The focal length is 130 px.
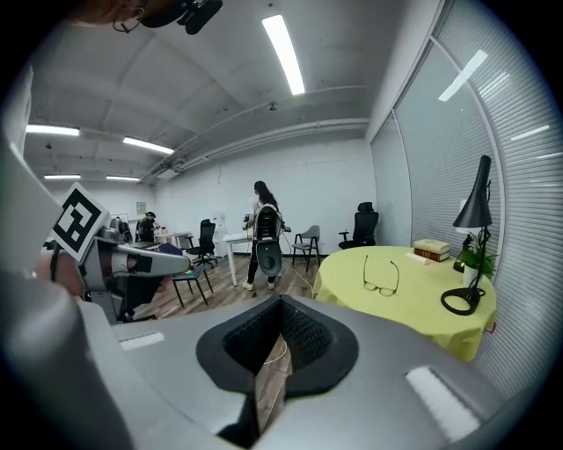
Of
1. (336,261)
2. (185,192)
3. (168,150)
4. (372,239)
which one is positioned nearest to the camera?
(336,261)

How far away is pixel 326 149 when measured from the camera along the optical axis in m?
2.63

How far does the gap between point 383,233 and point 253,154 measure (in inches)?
135.21

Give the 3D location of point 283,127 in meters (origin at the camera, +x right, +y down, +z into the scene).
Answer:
(0.055, -2.339, 2.640)

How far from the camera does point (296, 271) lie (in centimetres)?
238.7

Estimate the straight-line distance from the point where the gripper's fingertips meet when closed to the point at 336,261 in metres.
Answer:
0.82

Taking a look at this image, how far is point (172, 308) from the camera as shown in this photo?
1.30 meters

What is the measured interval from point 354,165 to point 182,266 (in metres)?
3.18

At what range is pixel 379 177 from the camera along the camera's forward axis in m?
2.00

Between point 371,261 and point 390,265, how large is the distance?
12.2cm

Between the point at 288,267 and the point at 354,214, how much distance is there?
174.9 centimetres

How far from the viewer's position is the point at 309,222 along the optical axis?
116.18 inches

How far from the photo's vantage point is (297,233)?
10.048 ft

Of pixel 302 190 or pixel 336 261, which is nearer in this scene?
pixel 336 261

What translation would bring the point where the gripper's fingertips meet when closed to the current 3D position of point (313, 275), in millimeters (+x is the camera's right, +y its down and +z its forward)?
(558, 764, 2055)

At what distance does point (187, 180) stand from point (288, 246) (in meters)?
4.12

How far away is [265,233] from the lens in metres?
1.67

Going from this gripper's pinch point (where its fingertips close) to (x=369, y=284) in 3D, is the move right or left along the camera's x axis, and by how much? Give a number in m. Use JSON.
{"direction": "right", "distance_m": 0.399}

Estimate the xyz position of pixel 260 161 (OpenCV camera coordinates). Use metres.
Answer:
(-0.518, -1.686, 3.127)

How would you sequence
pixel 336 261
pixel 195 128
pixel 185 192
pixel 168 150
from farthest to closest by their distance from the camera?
pixel 185 192 → pixel 195 128 → pixel 168 150 → pixel 336 261

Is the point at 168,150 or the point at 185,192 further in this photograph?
the point at 185,192

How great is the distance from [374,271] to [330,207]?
2.31 metres

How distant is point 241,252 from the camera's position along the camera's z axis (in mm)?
3595

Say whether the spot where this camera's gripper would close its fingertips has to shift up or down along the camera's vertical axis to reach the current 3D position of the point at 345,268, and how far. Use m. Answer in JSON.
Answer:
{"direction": "down", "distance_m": 0.181}

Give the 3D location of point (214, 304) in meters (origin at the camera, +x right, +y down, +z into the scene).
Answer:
(-0.866, 0.992, 1.468)

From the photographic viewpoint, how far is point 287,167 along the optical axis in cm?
295.8
